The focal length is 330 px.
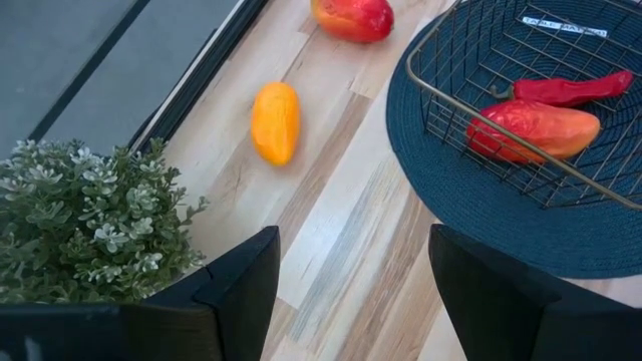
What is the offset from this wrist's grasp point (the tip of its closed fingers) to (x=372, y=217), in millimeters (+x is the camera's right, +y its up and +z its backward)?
(46, -20, -270)

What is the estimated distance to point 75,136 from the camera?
5.085ft

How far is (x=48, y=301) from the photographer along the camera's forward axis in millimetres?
214

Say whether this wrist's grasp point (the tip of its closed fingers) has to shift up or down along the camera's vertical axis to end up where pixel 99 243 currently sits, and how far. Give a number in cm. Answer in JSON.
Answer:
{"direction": "down", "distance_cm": 2.3}

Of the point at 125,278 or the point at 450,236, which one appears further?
the point at 125,278

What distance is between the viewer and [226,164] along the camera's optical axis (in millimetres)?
427

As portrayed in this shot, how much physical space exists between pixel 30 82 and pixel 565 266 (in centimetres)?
235.8

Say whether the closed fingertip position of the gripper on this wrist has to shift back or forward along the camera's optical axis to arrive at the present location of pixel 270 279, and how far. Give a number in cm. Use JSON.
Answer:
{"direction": "back", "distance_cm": 1.8}

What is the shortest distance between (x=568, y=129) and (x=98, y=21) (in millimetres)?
2245

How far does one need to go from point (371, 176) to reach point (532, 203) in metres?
0.18

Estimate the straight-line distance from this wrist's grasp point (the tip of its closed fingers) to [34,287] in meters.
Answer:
0.23

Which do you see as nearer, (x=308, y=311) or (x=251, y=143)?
(x=308, y=311)

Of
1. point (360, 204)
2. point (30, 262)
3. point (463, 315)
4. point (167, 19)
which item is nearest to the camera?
point (463, 315)

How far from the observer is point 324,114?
0.43 m

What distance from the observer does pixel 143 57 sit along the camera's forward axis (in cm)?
164.1

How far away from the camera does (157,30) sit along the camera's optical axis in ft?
5.52

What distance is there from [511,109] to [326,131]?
21.0 centimetres

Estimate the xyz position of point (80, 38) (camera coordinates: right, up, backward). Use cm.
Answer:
(-133.3, 79.5, -175.7)

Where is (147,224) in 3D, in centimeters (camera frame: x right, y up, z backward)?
(-12.4, -2.8, -22.8)

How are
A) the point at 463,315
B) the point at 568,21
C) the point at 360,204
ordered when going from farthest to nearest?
the point at 568,21 → the point at 360,204 → the point at 463,315

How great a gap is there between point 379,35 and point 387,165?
0.579ft

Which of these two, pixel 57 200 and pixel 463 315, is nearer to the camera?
pixel 463 315

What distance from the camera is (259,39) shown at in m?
0.48

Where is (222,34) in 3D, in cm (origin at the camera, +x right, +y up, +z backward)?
(-15.0, 22.0, -47.6)

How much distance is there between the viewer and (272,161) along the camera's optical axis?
1.249 feet

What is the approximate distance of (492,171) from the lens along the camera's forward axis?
0.37 meters

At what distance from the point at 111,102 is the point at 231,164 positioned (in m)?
1.53
